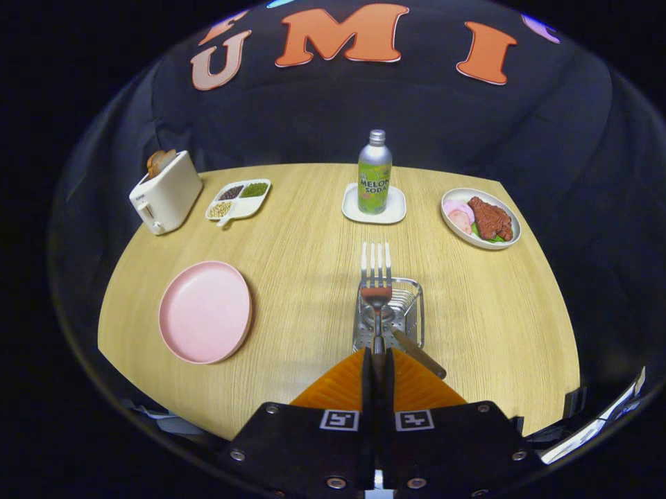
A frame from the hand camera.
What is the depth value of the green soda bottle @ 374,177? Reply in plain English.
The range from the camera to the green soda bottle @ 374,177 is 38.4 centimeters.

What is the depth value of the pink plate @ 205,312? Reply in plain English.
The range from the camera to the pink plate @ 205,312 is 33.8 centimeters.

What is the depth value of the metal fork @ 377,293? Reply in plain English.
The range from the camera to the metal fork @ 377,293 is 15.7 centimeters.

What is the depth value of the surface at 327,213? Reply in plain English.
The range from the camera to the surface at 327,213 is 48.8 centimeters.

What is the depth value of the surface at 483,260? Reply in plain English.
The range from the camera to the surface at 483,260 is 36.0 centimeters.

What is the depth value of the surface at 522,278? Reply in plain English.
The range from the camera to the surface at 522,278 is 31.9 centimeters.

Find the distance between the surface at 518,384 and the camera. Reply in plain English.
Along the camera's viewing axis, the surface at 518,384 is 19.0 centimeters out.

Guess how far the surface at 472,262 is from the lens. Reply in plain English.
In this image, the depth of the surface at 472,262 is roughly 36.1 centimeters.

